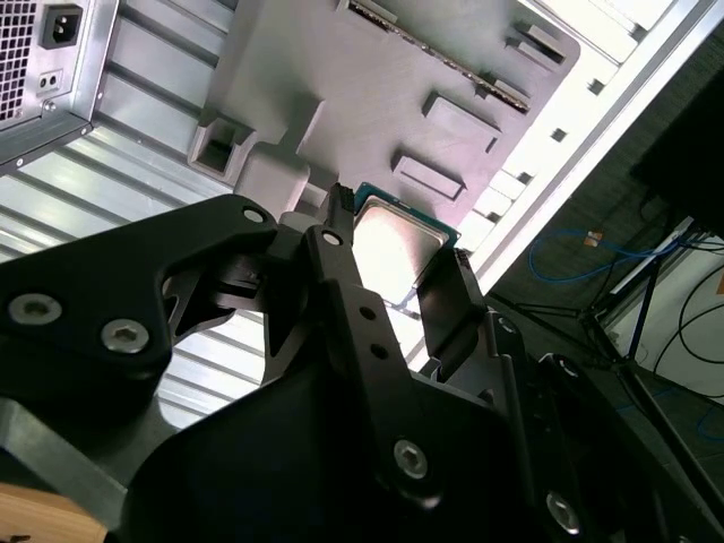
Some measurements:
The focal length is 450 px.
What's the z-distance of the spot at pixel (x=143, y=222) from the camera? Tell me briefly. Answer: Relative to the camera, the spot at pixel (x=143, y=222) sits at a depth of 89 millimetres.
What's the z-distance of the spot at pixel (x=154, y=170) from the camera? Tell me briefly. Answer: Relative to the camera, the spot at pixel (x=154, y=170) sits at a depth of 357 millimetres.
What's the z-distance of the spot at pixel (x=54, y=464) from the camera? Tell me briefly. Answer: Relative to the camera, the spot at pixel (x=54, y=464) sits at a depth of 61 millimetres.
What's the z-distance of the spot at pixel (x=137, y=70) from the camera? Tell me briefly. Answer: Relative to the camera, the spot at pixel (x=137, y=70) sits at a depth of 317 millimetres.
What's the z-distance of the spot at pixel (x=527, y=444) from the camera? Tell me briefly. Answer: Relative to the camera, the spot at pixel (x=527, y=444) sits at a depth of 79 millimetres.
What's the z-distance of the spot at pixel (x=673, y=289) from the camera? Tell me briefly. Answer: Relative to the camera, the spot at pixel (x=673, y=289) sits at a depth of 1265 millimetres.
